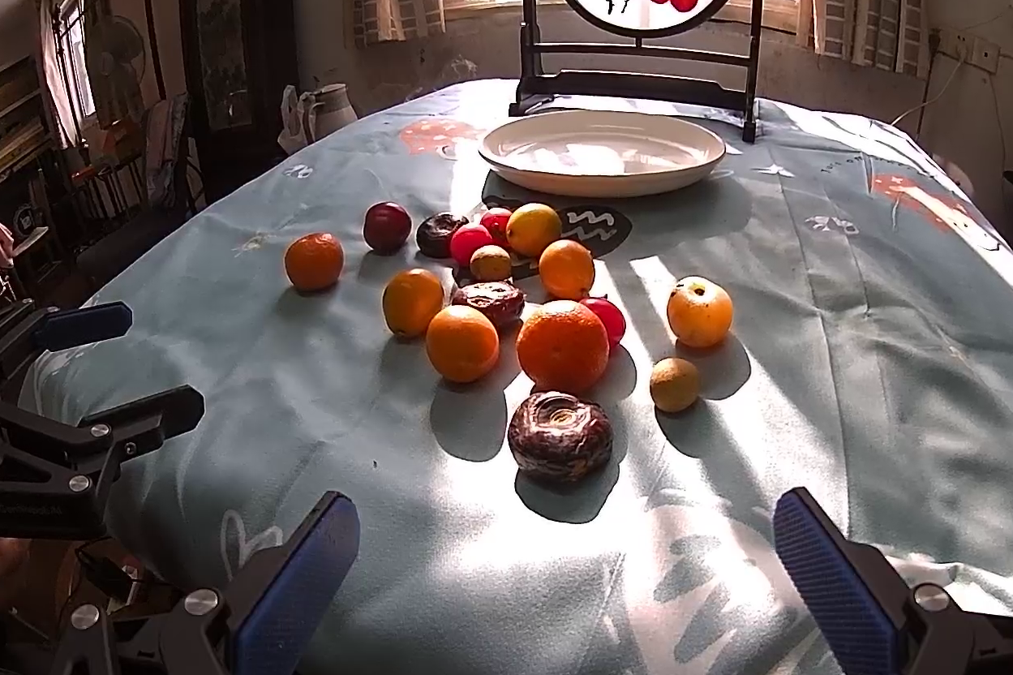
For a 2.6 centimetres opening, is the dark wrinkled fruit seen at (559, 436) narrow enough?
No
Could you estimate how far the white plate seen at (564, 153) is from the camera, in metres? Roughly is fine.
Approximately 0.53 metres
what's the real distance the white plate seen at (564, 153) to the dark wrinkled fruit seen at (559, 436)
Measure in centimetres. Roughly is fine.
Approximately 42 centimetres
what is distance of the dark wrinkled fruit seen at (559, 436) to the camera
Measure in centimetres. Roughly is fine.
Approximately 20 centimetres
